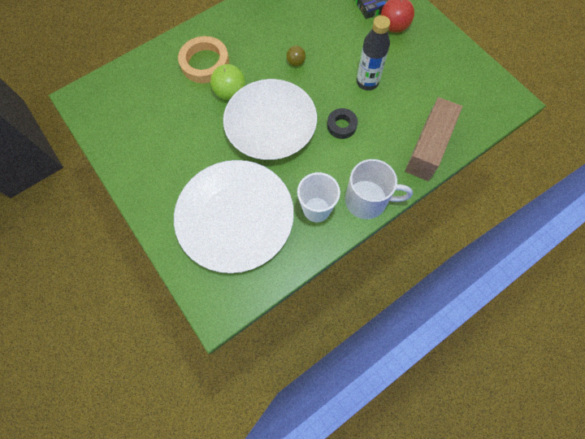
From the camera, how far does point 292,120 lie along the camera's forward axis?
84.6 cm

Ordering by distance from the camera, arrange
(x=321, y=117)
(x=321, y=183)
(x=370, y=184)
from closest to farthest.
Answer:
(x=321, y=183)
(x=370, y=184)
(x=321, y=117)

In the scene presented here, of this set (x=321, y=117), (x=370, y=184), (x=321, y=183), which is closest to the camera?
(x=321, y=183)

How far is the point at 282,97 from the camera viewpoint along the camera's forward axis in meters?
0.85

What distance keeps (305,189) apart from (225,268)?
20.7cm

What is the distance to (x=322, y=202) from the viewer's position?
2.570 feet

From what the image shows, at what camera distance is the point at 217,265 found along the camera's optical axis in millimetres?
730

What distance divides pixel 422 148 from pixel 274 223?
1.027ft

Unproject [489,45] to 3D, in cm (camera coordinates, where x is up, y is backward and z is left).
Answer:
(86.5, -198.0, -98.3)

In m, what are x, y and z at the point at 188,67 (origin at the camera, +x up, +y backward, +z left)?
(0.332, -0.873, 0.226)

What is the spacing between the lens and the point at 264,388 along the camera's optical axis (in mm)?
1478

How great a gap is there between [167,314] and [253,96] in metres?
1.04

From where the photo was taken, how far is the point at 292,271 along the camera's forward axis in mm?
742

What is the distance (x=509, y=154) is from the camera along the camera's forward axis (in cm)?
177.7

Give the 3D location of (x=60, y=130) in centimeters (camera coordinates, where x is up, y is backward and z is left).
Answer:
(41.3, -186.4, 107.6)

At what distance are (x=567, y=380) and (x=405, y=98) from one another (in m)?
1.30

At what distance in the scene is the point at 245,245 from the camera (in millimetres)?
757

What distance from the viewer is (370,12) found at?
92.5 cm

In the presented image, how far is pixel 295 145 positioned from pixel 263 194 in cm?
12.1

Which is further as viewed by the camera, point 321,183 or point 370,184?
point 370,184

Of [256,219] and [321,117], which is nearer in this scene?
[256,219]

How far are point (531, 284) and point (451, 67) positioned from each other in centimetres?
109.5
